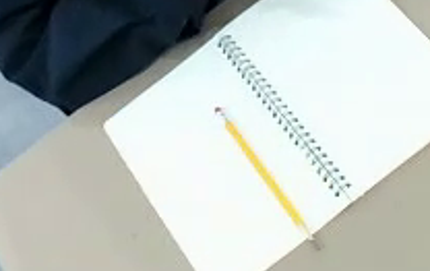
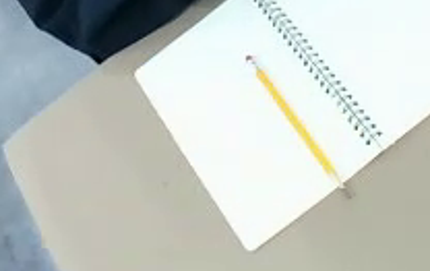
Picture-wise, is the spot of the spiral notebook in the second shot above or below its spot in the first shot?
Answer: above
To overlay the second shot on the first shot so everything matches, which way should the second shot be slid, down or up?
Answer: down
